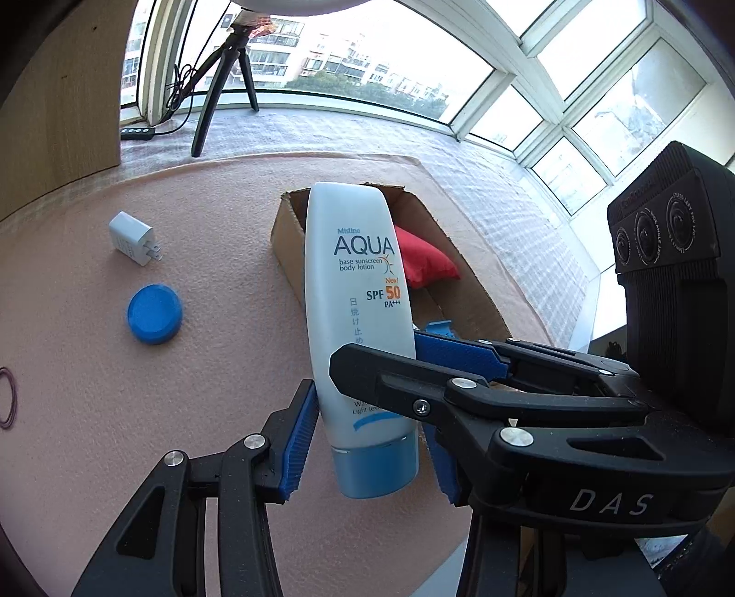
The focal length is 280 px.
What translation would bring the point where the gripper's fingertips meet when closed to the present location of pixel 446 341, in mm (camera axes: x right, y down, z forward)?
(33, -22, -12)

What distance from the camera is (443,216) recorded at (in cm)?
45.3

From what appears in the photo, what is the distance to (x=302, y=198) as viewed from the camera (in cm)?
23.9

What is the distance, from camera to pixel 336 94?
498mm

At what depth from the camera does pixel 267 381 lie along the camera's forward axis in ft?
0.685

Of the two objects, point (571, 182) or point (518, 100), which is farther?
point (571, 182)

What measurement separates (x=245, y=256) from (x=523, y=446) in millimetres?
267

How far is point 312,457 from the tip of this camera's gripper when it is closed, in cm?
11.0

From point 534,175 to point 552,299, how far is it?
1126mm

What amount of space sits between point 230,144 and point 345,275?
374mm

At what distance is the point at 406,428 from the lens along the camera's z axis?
10.1 cm

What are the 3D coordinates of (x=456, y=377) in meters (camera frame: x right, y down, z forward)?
(0.024, 0.018, 0.073)

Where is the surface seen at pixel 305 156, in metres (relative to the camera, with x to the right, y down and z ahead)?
(-0.095, -0.233, 0.367)

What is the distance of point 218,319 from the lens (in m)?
0.212

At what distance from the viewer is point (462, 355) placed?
115mm

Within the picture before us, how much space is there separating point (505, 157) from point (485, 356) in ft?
4.569

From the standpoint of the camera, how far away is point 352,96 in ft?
1.719

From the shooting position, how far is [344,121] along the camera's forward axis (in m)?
0.499

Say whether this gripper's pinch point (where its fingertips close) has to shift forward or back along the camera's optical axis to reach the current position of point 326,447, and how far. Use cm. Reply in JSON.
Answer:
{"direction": "forward", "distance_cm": 7.4}

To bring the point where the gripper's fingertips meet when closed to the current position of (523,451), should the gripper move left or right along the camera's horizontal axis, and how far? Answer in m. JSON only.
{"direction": "right", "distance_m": 0.029}

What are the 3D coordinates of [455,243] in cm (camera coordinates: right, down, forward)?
(13.8, -11.2, 42.8)

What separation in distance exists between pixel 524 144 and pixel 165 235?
1617 millimetres

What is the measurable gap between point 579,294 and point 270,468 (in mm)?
919

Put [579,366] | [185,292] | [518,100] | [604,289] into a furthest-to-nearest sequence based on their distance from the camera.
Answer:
[604,289] > [518,100] > [185,292] > [579,366]

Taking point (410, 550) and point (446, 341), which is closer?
point (446, 341)

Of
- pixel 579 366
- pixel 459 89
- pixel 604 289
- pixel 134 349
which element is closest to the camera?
pixel 579 366
